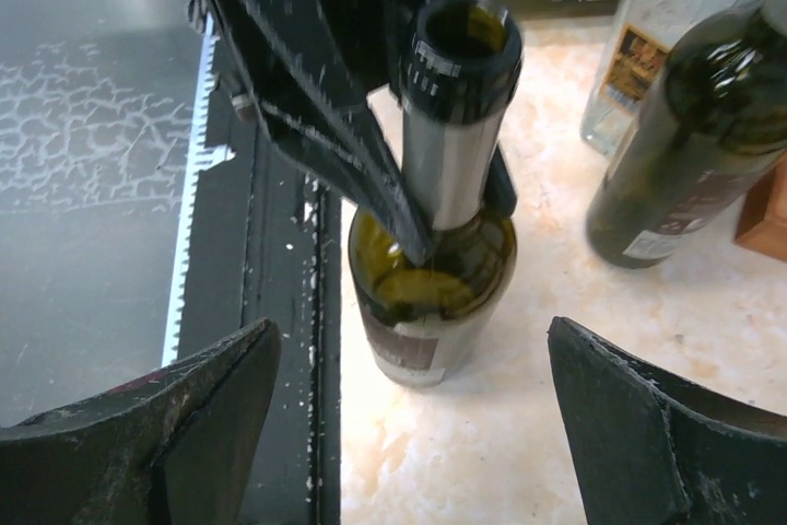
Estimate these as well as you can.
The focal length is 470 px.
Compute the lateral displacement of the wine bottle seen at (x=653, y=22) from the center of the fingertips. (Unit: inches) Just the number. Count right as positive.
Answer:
+5.5
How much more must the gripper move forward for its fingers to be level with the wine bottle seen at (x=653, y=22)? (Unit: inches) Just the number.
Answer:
8.4
